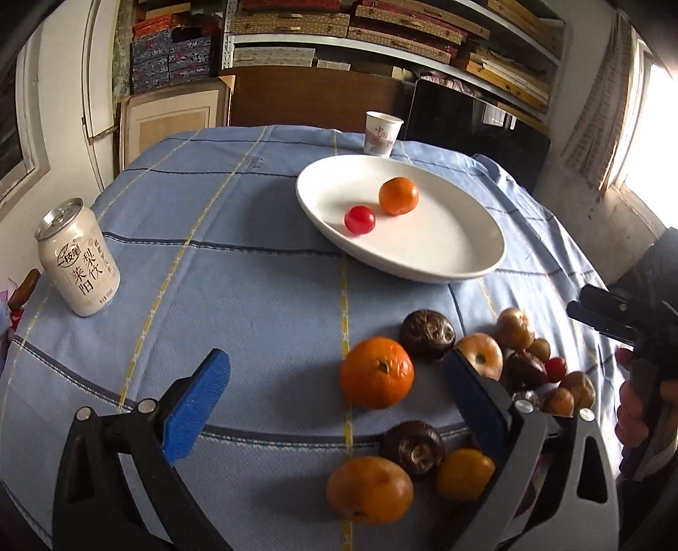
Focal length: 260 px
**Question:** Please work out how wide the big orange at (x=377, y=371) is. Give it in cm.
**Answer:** 4.4 cm

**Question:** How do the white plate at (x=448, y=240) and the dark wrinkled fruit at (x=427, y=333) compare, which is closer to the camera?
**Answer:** The dark wrinkled fruit

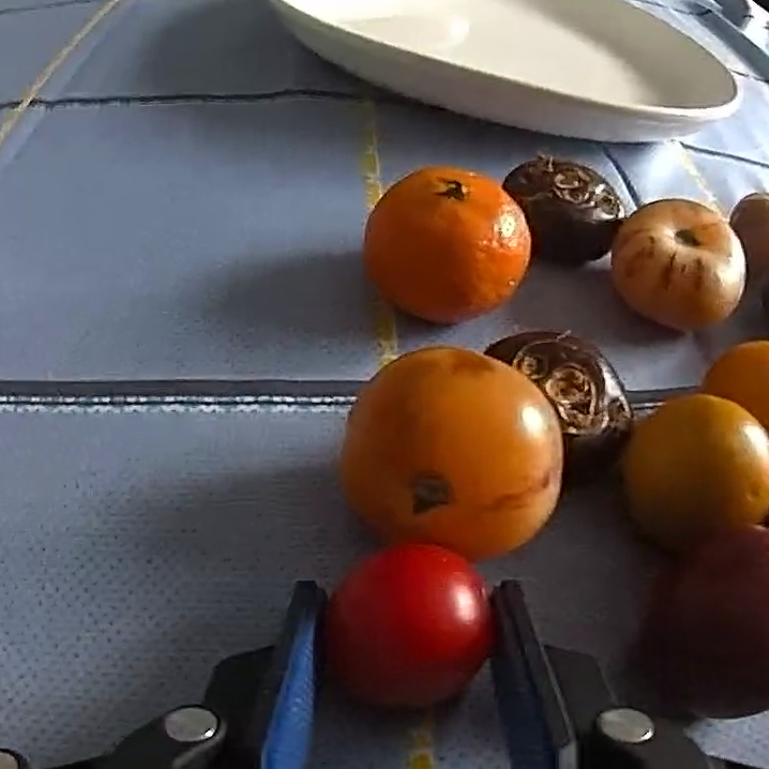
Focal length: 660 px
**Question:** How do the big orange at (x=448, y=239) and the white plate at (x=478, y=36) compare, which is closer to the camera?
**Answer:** The big orange

